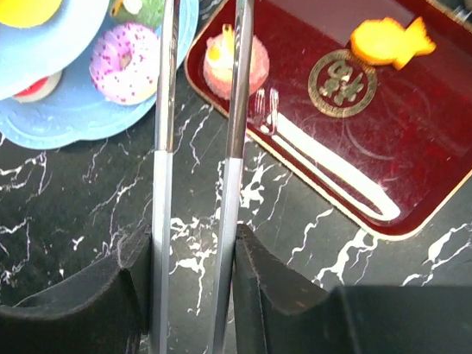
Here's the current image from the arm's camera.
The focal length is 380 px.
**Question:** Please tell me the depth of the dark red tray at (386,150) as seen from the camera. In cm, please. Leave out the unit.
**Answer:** 31.0

